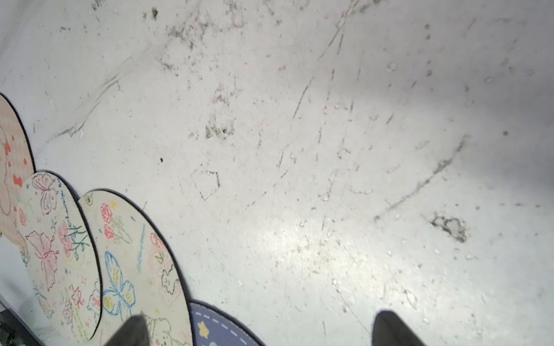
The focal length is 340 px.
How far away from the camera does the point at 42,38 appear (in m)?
0.296

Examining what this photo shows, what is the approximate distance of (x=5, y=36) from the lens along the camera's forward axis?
337 mm

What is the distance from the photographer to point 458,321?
154mm

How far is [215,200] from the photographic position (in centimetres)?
21.6

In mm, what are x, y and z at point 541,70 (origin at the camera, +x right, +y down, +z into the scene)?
(92, -34, 121)

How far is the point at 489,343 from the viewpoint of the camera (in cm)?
14.9

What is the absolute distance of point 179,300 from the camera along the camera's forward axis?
247 mm

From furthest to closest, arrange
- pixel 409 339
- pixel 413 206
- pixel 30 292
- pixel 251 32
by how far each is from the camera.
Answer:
pixel 30 292 > pixel 251 32 > pixel 413 206 > pixel 409 339

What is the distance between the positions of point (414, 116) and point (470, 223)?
46 millimetres

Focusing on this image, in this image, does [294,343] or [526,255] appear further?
[294,343]

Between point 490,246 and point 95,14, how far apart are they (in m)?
0.289

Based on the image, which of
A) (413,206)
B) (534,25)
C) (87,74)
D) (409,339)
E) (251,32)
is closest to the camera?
(409,339)

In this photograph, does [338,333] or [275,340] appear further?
[275,340]

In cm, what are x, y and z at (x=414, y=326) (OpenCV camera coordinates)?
(6.2, 6.5, 16.4)

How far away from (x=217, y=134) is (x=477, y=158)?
0.135m

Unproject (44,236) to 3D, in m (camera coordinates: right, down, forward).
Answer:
(-0.258, 0.064, 0.362)

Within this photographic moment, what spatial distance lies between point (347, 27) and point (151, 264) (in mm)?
213

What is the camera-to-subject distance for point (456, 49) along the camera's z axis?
0.132 metres

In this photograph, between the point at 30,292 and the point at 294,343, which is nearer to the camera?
the point at 294,343

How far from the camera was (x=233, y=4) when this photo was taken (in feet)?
0.593

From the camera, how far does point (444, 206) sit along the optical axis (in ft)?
0.482

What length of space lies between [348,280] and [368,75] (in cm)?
9.5

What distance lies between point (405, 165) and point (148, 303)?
0.224 meters
